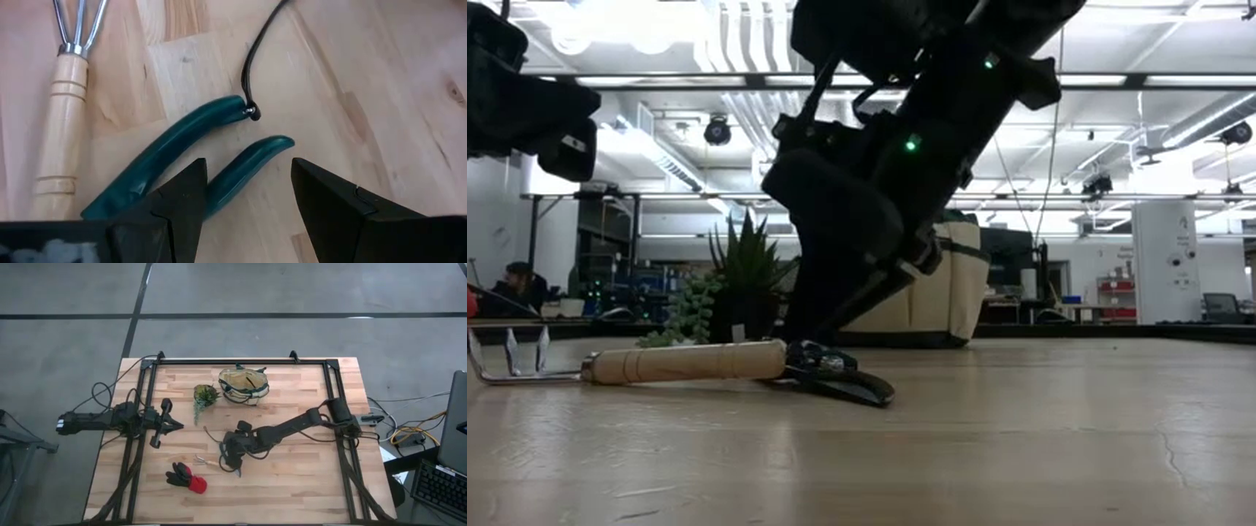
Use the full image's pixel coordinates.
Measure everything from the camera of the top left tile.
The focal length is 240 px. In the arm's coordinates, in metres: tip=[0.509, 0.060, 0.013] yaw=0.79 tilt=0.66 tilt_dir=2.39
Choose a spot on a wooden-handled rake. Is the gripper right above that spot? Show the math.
Wooden-handled rake: pixel (62, 110)
Where the gripper would land: (255, 171)
Gap right in the picture ≈ -0.097 m
Gap up in the picture ≈ 0.030 m
Picture right, in the arm's axes = (cos(yaw), sin(yaw)) = (cos(0.79), sin(0.79)) = (0.704, 0.710)
Picture up, in the arm's axes = (-sin(yaw), cos(yaw)) = (-0.710, 0.704)
Move = gap right * picture right + gap up * picture up = -0.097 * (0.704, 0.710) + 0.030 * (-0.710, 0.704) = (-0.090, -0.048) m
Goal = tip + move = (0.509, 0.060) + (-0.090, -0.048) = (0.419, 0.012) m
Distance to move = sqrt((-0.090)^2 + (-0.048)^2) = 0.102 m
Lined up (within 0.02 m)? 0.102 >= 0.02, so no
